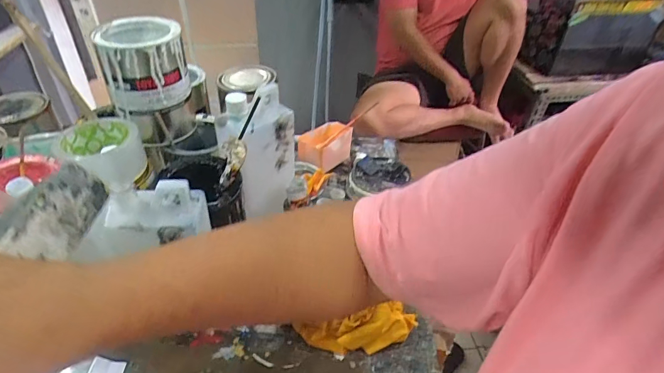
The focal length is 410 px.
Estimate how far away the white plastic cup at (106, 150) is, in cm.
51.4
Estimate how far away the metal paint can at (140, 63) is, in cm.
53.9
